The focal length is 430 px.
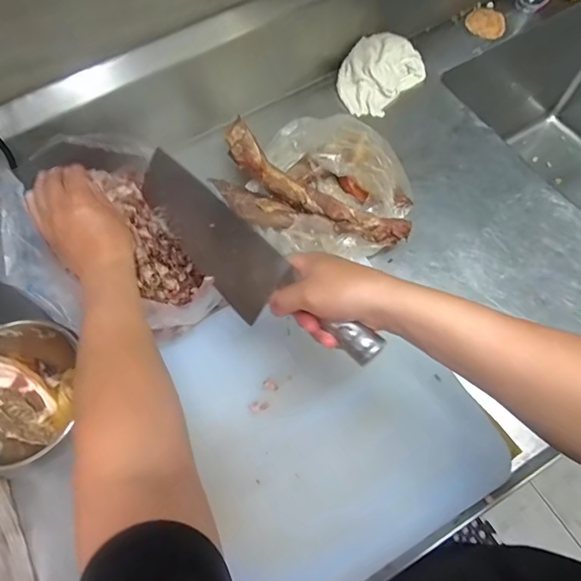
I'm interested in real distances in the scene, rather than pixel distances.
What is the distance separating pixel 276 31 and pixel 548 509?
1391 millimetres

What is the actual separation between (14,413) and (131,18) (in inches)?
20.43

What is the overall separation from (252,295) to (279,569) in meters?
0.29

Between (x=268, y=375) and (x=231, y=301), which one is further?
(x=268, y=375)

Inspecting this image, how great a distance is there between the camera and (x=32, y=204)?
0.47m

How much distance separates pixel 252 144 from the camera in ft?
2.10

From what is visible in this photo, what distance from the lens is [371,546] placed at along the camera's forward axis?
1.562 ft

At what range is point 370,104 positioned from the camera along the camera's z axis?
745 millimetres

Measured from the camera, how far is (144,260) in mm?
550

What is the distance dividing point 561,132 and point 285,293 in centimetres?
110.6

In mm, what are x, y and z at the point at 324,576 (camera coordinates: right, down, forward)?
(36, 306, 456)

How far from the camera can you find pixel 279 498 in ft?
1.57

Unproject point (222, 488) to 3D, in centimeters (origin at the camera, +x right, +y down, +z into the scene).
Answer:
(-7.5, 21.9, 46.9)

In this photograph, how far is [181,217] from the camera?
0.47 m

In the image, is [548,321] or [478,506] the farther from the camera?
[548,321]

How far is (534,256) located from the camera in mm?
631

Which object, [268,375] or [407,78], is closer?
[268,375]

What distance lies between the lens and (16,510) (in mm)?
490

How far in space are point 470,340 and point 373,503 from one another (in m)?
0.26

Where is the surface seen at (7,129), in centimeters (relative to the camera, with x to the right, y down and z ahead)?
(-38.3, -21.6, 57.1)

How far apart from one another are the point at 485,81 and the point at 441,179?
0.74 metres

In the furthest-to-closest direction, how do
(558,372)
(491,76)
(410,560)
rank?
1. (491,76)
2. (410,560)
3. (558,372)

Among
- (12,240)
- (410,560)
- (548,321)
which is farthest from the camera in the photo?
(548,321)
